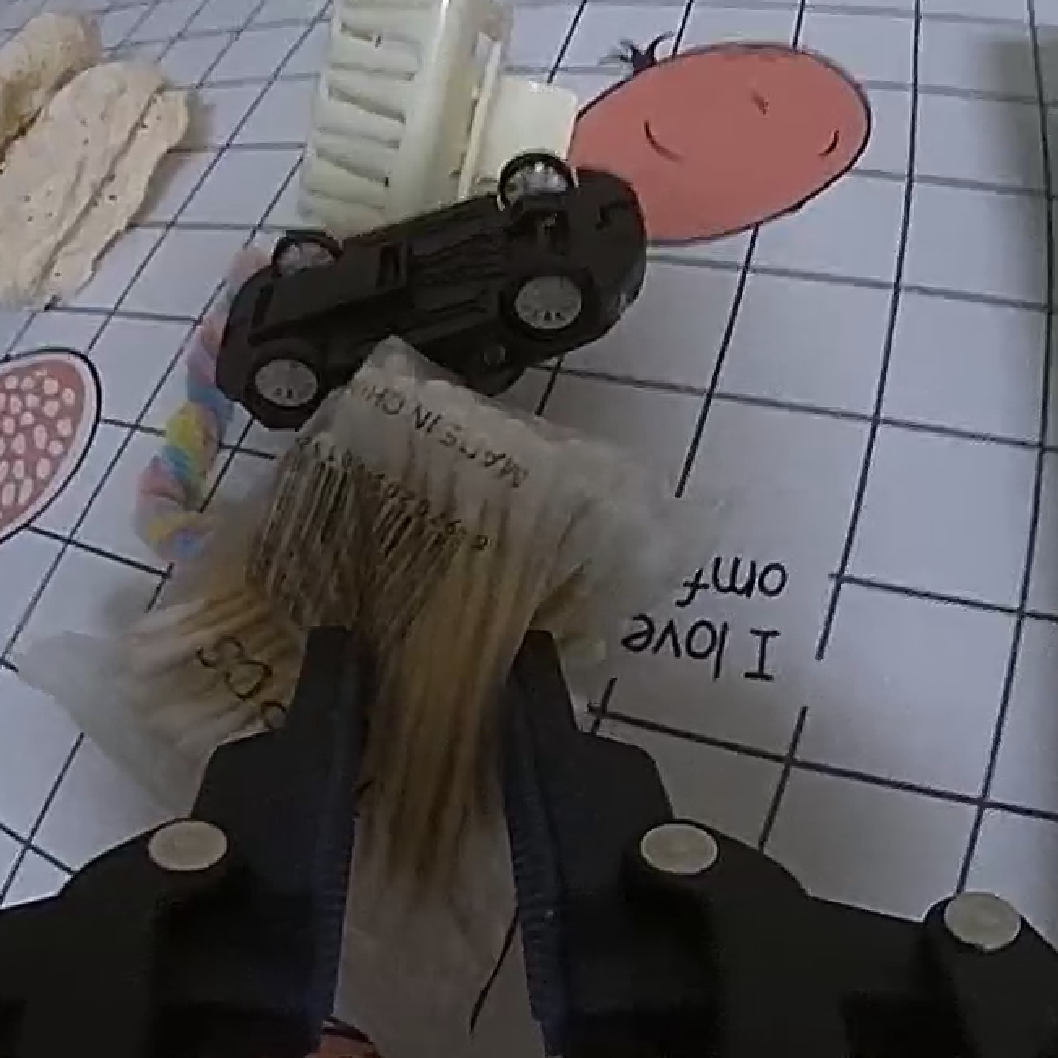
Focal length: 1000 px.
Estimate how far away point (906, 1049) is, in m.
0.06
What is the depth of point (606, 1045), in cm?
6.4
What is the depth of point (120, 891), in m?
0.07
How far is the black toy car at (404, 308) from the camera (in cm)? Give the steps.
Real size ≈ 7.4 cm
Edge pixels: (215, 371), (642, 230)
Apparent size = √((642 - 215)² + (371 - 230)²) = 450 px
Depth = focal length · real size / apparent size = 1000 · 7.4 / 450 = 16.4 cm
